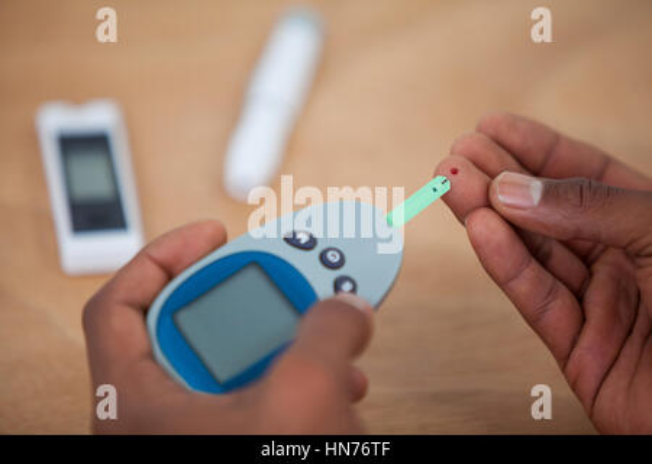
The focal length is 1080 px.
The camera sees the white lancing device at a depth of 0.462 metres.
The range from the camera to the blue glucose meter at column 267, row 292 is 0.380 metres.
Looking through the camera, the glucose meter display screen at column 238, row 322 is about 0.373 metres away.
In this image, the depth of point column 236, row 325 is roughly 0.373 metres.
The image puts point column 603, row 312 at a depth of 0.411 metres.
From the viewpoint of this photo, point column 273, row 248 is 0.387 metres away.
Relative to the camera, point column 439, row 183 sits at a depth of 0.405 metres.
